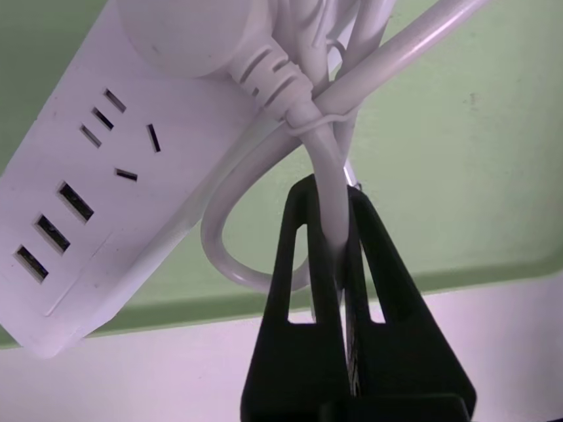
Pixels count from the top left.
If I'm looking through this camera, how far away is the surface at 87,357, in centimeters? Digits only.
22.4
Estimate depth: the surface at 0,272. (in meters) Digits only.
0.185
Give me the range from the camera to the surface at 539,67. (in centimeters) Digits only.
22.6
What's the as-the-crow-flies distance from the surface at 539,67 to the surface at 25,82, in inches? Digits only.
9.9
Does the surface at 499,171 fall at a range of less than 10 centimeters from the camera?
no
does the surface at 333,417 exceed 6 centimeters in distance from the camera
yes
